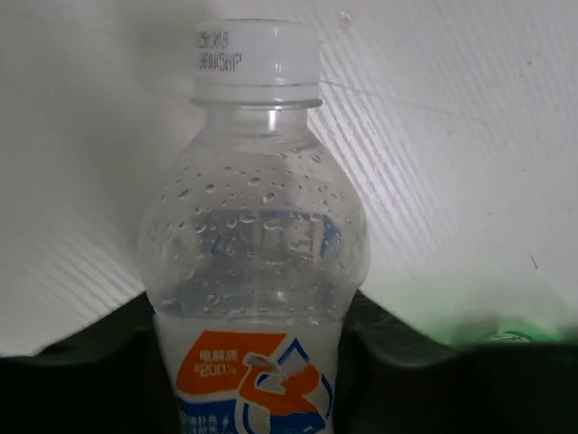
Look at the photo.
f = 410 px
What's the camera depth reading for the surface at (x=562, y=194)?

Looks like 0.197 m.

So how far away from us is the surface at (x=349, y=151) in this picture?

0.158 m or so.

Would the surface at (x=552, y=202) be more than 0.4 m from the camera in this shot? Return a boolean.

False

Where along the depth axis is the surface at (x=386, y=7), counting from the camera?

Maybe 0.145 m.

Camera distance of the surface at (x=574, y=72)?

The camera is 0.176 m from the surface at (x=574, y=72).

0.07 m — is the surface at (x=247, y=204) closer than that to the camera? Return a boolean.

False

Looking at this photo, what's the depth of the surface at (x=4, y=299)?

It's about 0.140 m away.

